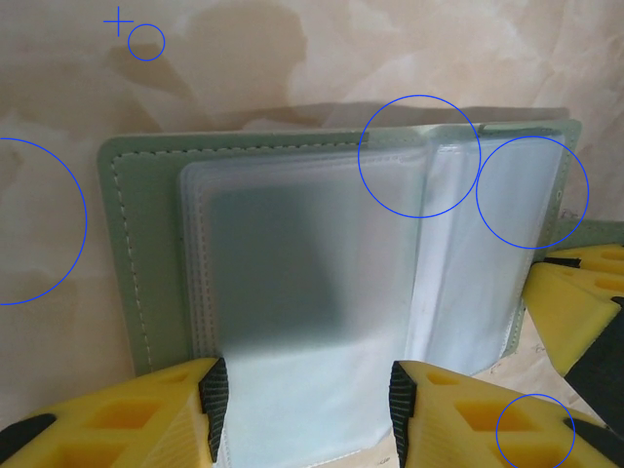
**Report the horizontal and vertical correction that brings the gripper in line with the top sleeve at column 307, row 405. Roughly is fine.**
0 millimeters to the left, 20 millimeters down

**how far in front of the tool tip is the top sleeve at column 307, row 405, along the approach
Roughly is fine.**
approximately 9 millimeters

